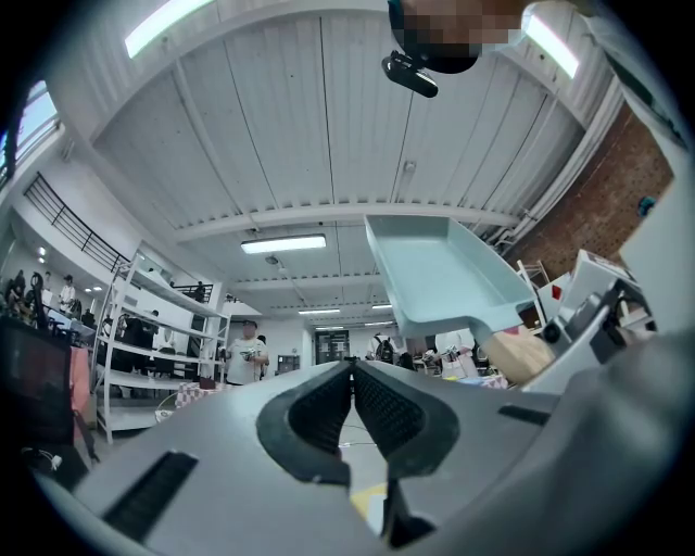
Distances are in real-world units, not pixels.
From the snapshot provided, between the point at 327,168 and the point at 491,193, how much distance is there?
93.89 inches

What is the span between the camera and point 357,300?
201.80 inches

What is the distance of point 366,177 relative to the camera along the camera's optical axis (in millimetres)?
1698

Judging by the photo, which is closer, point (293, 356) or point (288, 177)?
point (288, 177)

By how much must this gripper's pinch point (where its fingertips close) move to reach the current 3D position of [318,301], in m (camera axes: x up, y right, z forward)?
(-0.589, -0.988, 4.839)

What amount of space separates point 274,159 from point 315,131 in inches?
20.14

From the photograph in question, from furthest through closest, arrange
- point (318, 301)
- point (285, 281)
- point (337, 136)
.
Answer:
point (318, 301), point (285, 281), point (337, 136)

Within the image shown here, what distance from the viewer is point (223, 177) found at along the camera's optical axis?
141.1 cm

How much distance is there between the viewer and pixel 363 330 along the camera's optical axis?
5.696 m

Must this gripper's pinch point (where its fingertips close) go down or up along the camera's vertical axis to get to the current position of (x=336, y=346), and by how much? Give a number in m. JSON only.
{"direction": "down", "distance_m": 2.265}

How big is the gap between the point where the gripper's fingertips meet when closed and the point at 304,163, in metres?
1.940

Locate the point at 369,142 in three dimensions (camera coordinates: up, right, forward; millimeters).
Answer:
(1369, 190, 1335)

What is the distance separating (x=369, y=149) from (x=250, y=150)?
3.978 ft

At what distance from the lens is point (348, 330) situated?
225.21 inches

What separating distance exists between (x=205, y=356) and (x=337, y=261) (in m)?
3.192

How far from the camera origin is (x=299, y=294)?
4.319m

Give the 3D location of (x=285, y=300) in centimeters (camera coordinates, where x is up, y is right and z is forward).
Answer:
(-59.2, -196.1, 468.1)

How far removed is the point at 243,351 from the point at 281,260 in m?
1.787

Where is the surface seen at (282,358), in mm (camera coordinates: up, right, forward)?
(-2612, -2251, 4913)

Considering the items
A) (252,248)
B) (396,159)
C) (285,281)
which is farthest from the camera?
(285,281)

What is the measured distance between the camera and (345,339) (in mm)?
5600

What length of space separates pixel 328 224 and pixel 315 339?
4461 millimetres

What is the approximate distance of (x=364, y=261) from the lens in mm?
3315

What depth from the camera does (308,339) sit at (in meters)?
5.490

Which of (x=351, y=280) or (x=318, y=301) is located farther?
(x=318, y=301)

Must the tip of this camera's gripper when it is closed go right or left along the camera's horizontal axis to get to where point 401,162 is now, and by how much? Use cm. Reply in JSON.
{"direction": "right", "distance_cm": 55.1}

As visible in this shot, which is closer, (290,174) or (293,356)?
(290,174)
